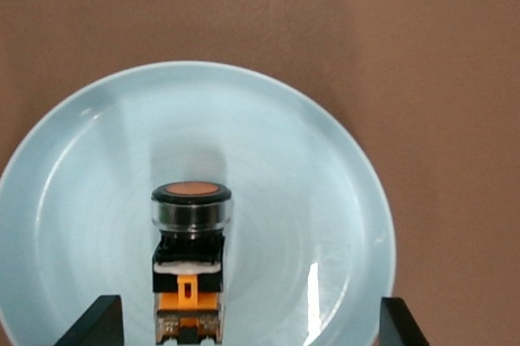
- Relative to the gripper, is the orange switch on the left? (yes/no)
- yes
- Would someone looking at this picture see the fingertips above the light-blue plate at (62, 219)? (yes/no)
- no
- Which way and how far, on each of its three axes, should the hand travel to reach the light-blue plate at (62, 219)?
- left: 9.4 centimeters / up: 2.8 centimeters / forward: 4.7 centimeters
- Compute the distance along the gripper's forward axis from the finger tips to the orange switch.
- 1.8 centimeters
